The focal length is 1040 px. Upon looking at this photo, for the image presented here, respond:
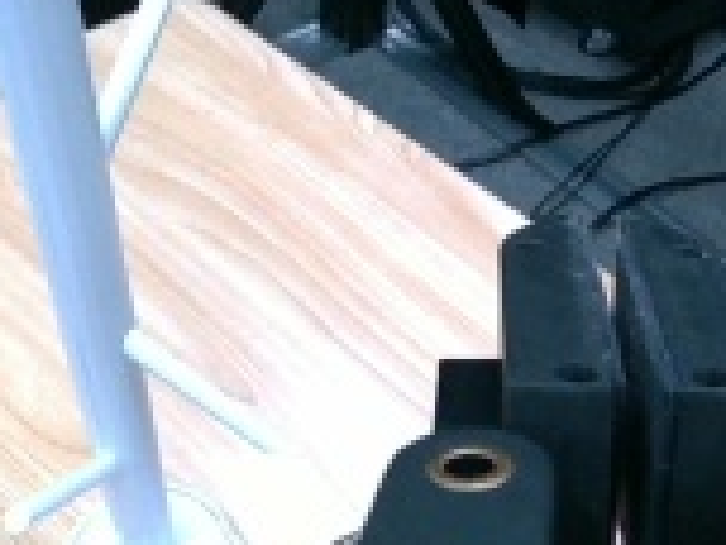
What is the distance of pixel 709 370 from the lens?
78 mm

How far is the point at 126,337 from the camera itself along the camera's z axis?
0.300 metres

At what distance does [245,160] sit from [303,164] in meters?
0.030

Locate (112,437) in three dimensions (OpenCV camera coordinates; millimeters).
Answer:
(-73, 49, 326)

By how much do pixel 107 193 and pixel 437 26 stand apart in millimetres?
1498

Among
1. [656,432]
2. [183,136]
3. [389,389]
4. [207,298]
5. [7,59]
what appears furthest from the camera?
[183,136]

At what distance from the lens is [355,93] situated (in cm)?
163.6

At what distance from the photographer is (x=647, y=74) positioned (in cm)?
170.1

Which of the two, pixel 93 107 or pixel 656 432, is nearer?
pixel 656 432

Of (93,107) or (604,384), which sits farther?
(93,107)

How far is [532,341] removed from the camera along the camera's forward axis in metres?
0.086

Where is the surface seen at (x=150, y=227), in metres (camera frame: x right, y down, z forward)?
(-0.101, -0.022, 0.530)

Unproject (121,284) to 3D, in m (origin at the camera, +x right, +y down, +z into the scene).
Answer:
(-0.062, 0.003, 0.287)

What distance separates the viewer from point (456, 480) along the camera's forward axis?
0.238ft

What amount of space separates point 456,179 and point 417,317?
0.102 m

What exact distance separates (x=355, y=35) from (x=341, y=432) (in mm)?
1334

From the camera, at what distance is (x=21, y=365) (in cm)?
46.8

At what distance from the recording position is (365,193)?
54.8cm

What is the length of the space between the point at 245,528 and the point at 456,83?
1320 mm

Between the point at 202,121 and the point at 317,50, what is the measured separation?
45.30 inches

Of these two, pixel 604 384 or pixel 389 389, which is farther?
pixel 389 389

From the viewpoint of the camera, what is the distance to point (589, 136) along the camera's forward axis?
1610 mm

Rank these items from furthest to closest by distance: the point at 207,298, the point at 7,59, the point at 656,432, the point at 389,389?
the point at 207,298 > the point at 389,389 > the point at 7,59 > the point at 656,432
